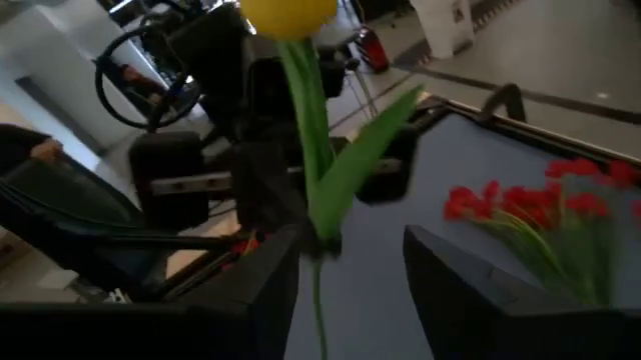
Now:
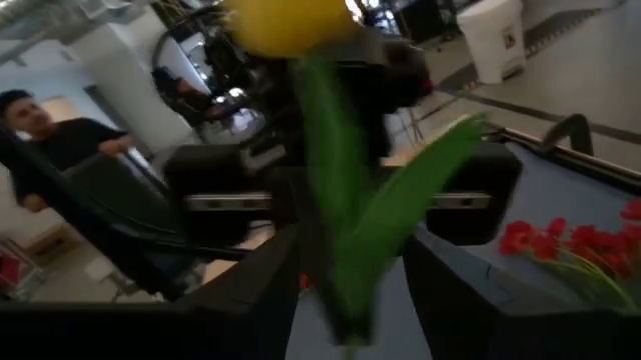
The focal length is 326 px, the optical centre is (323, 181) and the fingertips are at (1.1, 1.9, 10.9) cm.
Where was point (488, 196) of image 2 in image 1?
[399, 161]
